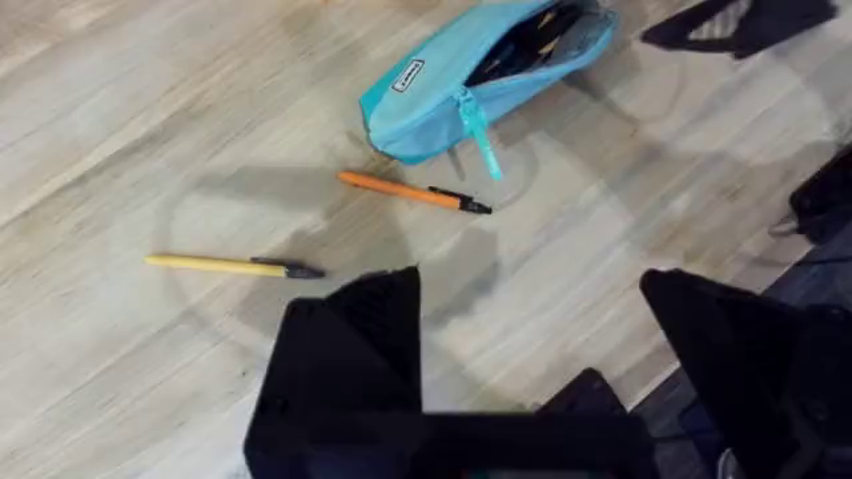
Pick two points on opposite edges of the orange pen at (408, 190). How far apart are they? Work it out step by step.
Real size ≈ 14.8 cm
Endpoints: (337, 174), (491, 209)
Size in the image = sqrt((491 - 337)^2 + (209 - 174)^2) = 158 px
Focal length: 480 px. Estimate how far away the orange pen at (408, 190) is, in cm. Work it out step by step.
Distance = focal length * real size / size in the image = 480 * 14.8 / 158 = 45.0 cm
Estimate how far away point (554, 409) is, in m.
0.486
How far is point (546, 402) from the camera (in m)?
0.493
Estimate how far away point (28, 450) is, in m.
0.395
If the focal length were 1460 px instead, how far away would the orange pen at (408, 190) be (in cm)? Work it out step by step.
Distance = focal length * real size / size in the image = 1460 * 14.8 / 158 = 136.8 cm
